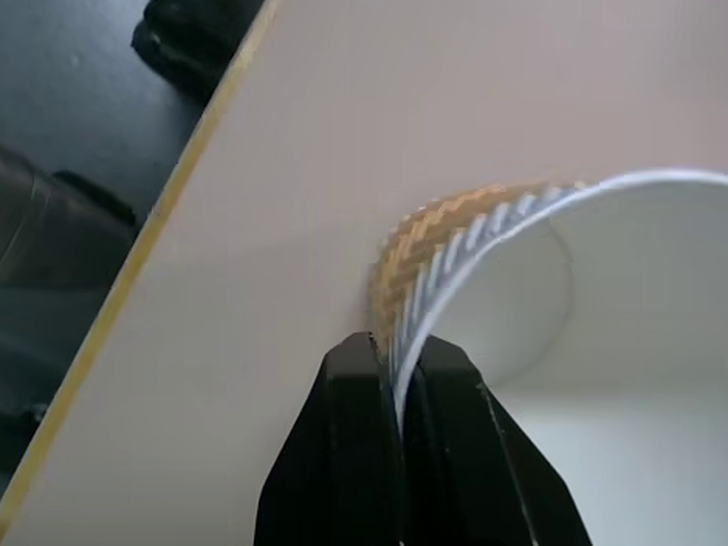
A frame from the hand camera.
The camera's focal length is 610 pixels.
Between pixel (133, 486) and pixel (73, 208), how far is it? Answer in millimetres. Format: JSON
Answer:
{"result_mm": 262}
Pixel (343, 303) and pixel (31, 184): which one is nearer to the camera? Format: JSON
Answer:
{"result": "pixel (343, 303)"}
Compare the depth of pixel (177, 65) and pixel (133, 486); which is closer to the camera? Format: JSON
Answer:
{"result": "pixel (133, 486)"}
how far pixel (31, 184) from pixel (533, 342)
Answer in millimetres. Format: JSON
Answer:
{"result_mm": 291}
